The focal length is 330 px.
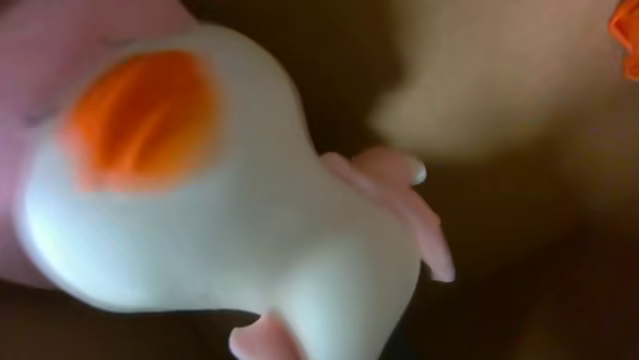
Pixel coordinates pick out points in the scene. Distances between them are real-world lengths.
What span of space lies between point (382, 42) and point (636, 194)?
0.118m

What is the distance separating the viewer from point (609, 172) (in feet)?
0.400

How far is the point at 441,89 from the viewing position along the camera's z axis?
0.109 meters

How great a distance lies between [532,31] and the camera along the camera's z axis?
9.8 cm

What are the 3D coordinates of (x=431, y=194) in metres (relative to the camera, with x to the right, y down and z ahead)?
(0.046, 0.006, 0.130)

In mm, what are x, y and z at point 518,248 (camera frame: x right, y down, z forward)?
(90, 31, 144)

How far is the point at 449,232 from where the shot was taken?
0.140 m

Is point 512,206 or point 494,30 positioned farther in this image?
point 512,206

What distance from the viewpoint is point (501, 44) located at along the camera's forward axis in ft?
0.330

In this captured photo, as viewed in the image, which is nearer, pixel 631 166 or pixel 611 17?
pixel 611 17

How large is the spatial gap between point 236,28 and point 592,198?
0.149 meters

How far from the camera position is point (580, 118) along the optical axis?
111mm

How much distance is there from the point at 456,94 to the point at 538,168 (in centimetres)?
4.6

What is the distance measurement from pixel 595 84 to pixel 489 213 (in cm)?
5.7

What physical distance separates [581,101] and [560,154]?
2.0 centimetres

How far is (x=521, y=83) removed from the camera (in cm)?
10.7

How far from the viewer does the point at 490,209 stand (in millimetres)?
133

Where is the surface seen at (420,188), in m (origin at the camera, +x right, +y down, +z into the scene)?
(0.042, 0.004, 0.129)

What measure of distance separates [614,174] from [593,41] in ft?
0.180

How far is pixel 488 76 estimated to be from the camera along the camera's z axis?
10.6 centimetres

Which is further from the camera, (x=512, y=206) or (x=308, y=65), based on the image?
(x=512, y=206)
